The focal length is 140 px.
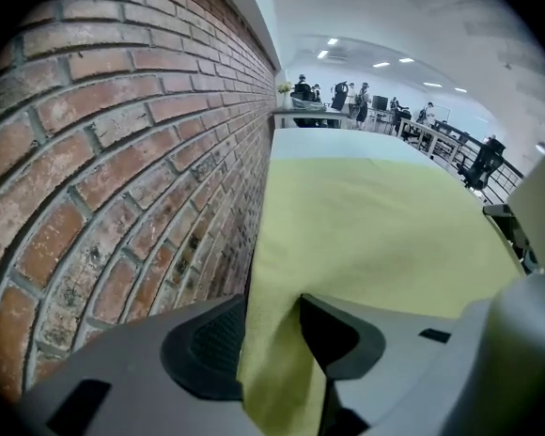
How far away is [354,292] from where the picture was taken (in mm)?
106

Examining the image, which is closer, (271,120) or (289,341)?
(289,341)

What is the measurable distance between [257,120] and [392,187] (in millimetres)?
1103

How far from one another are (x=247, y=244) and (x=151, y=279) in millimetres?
609

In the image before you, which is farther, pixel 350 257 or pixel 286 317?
pixel 350 257

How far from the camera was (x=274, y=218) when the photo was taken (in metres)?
0.155

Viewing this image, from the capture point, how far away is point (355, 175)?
0.209m

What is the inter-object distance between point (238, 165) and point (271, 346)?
682 millimetres

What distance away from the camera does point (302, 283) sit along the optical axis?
0.114 meters

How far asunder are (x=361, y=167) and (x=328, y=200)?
0.131m

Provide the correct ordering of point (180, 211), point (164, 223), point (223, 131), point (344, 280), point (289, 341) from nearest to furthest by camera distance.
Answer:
point (289, 341) → point (344, 280) → point (164, 223) → point (180, 211) → point (223, 131)

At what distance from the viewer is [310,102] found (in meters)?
1.307

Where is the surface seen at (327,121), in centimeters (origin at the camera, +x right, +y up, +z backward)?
(82.7, 148.0, -185.2)

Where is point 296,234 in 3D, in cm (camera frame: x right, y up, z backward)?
(2.5, -1.7, -14.3)

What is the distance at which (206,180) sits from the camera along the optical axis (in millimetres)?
400

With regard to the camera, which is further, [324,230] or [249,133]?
[249,133]

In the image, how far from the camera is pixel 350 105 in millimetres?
3987

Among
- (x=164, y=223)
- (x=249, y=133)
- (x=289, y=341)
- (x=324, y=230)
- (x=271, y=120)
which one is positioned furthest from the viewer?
(x=271, y=120)

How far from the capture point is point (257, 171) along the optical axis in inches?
40.16

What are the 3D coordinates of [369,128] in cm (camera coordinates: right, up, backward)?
(348.3, 330.1, -404.8)

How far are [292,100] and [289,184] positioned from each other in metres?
1.789

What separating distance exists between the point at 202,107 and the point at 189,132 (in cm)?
11.8

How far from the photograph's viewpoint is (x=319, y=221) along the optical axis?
0.151 meters
